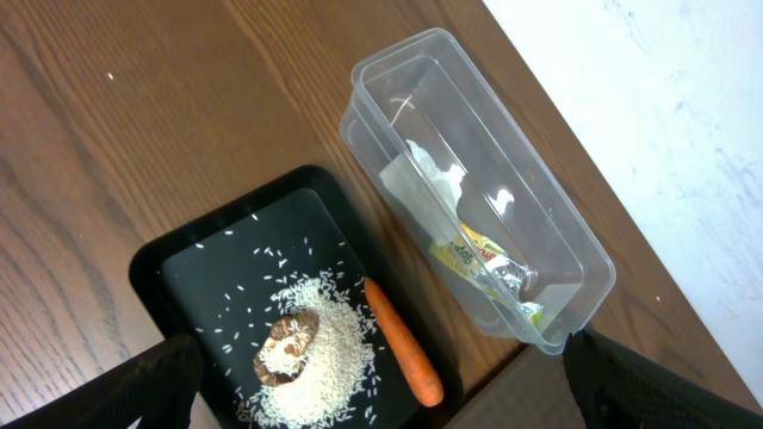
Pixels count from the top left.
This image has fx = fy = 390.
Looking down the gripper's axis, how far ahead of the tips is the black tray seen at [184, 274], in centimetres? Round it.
21 cm.
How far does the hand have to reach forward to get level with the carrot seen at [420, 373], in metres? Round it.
0.19 m.
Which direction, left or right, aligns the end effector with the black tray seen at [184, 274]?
Left.
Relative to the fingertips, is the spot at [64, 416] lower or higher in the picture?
Lower.
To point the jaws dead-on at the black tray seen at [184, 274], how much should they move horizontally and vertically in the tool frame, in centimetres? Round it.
Left: 18 cm / down: 12 cm.
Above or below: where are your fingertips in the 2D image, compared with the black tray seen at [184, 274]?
Below.
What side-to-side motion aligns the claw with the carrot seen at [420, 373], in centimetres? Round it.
Right: 3 cm.
